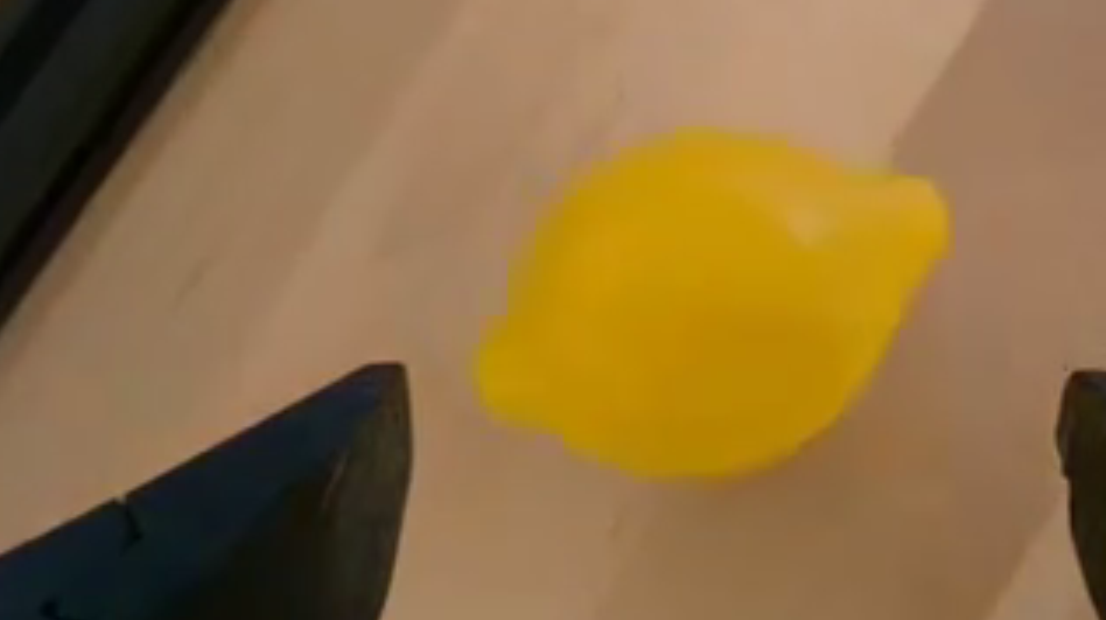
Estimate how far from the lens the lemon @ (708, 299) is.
approximately 5.3 in
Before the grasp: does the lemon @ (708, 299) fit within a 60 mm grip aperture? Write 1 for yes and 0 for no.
1
